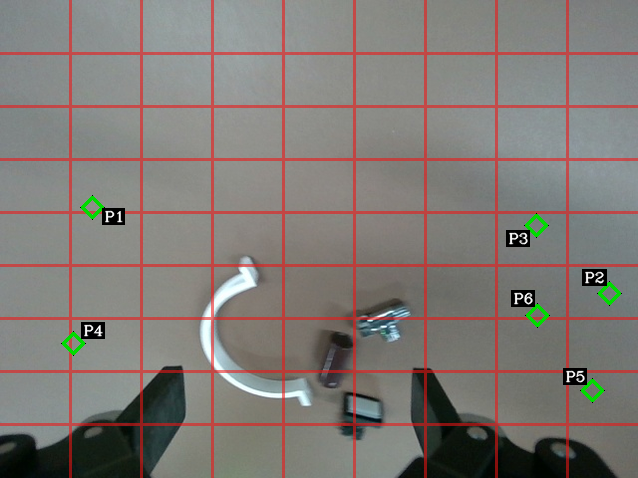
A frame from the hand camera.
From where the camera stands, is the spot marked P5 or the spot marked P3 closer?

the spot marked P3

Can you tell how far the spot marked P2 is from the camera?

42.9 centimetres

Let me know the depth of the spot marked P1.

41.7 centimetres

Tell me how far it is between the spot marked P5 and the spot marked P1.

63.1 centimetres

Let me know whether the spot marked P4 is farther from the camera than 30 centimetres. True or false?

true

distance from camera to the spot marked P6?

44.2 centimetres

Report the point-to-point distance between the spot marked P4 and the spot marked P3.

56.4 centimetres

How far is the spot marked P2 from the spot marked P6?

8.0 centimetres

